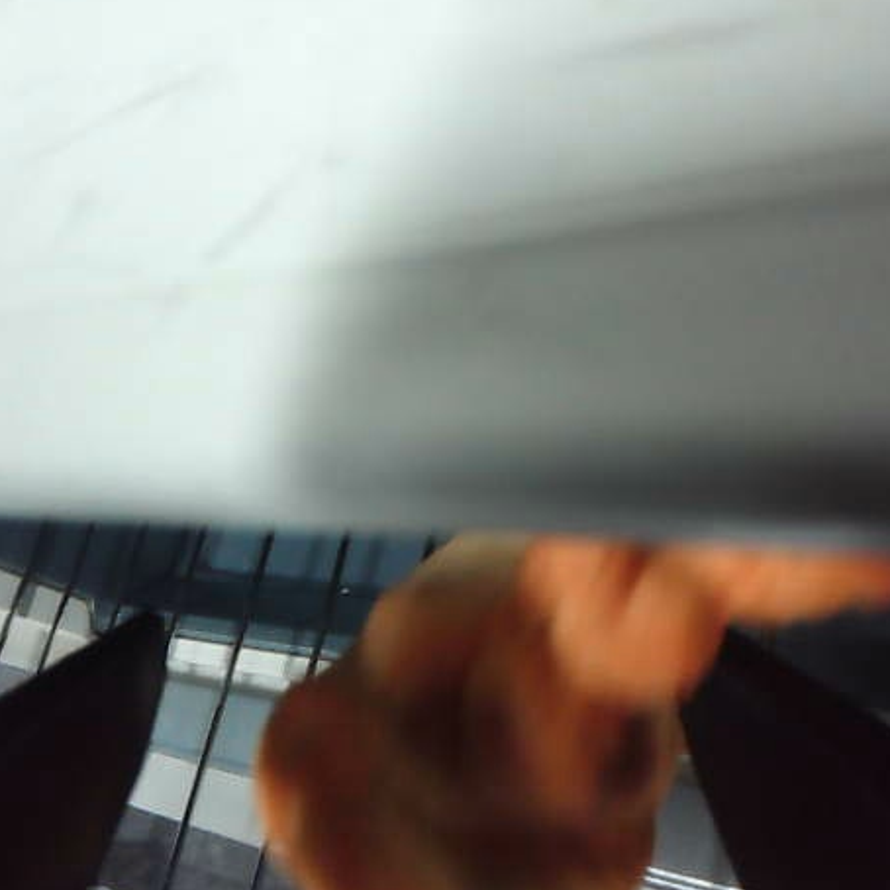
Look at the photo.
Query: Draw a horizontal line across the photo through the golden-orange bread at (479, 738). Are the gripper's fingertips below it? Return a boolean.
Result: False
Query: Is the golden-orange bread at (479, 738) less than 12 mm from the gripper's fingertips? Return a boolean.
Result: False
